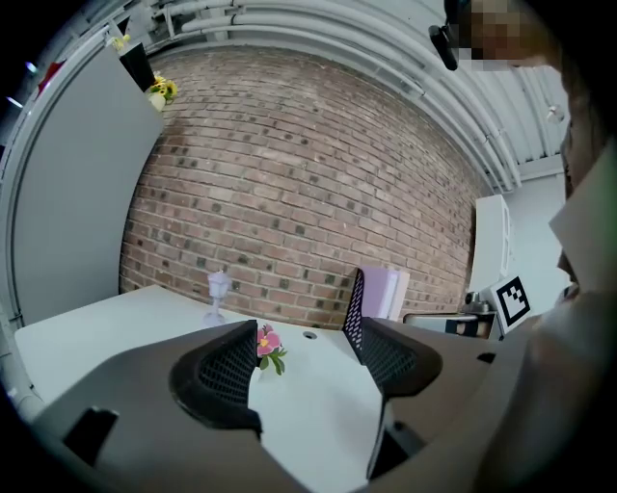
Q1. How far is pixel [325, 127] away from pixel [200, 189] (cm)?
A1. The distance is about 68.1 centimeters.

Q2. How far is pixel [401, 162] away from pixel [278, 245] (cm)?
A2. The distance is about 86.9 centimeters.

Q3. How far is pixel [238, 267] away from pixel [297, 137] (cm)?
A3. The distance is about 65.9 centimeters.

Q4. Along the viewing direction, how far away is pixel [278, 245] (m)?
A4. It's about 0.592 meters away.

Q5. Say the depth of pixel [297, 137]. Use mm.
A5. 605 millimeters or so.

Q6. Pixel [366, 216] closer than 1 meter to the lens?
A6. Yes

